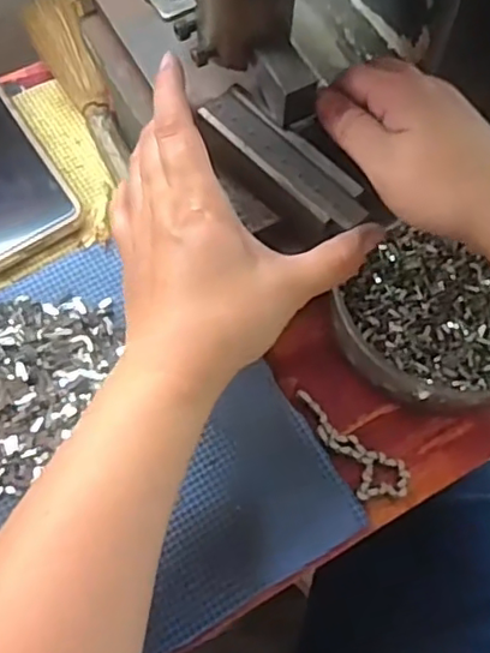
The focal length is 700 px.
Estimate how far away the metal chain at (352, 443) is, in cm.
39.9
